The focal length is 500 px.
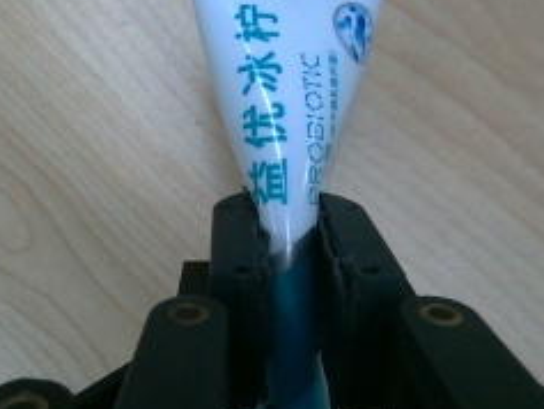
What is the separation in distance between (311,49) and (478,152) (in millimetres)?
80

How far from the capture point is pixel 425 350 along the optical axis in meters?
0.064

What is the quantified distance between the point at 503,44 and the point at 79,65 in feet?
0.408

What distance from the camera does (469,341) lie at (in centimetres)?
6.6

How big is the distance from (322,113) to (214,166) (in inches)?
2.27

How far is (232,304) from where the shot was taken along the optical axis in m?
0.076

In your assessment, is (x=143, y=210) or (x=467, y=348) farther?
(x=143, y=210)

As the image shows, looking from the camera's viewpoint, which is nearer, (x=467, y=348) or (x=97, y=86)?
(x=467, y=348)

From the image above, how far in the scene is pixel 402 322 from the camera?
70 millimetres

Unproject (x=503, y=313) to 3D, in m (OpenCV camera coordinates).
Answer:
(0.064, 0.030, 0.143)

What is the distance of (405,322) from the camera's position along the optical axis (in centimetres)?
7.0

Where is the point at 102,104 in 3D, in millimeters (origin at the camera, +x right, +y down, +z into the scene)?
(-49, -29, 140)

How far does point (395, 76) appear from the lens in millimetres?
147

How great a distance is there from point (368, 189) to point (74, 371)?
0.095 m

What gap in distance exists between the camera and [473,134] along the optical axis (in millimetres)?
147

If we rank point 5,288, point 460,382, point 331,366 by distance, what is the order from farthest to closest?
point 5,288 → point 331,366 → point 460,382

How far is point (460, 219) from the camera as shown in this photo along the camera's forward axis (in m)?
0.145
